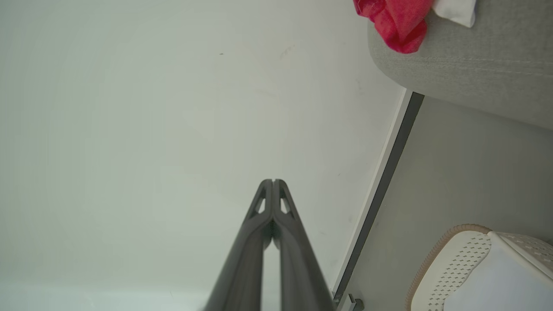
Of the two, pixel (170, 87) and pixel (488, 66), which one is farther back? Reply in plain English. Of pixel (170, 87) and pixel (488, 66), the camera is farther from pixel (170, 87).
